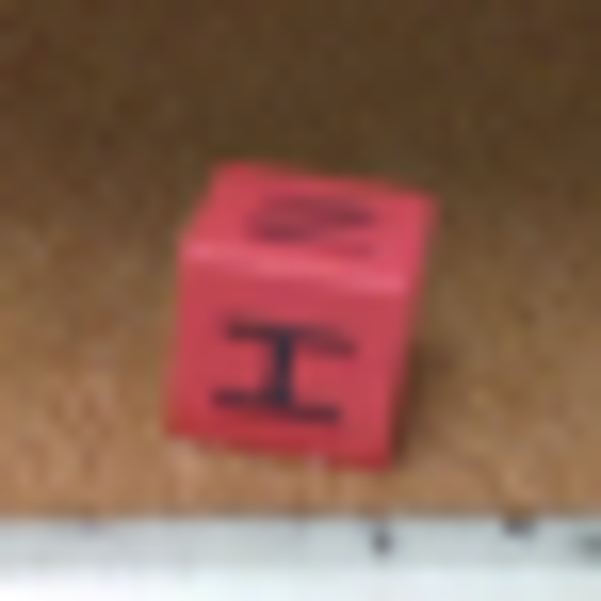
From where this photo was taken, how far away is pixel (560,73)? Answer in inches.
17 inches
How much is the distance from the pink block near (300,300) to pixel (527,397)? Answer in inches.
2 inches
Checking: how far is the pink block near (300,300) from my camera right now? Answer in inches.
10 inches
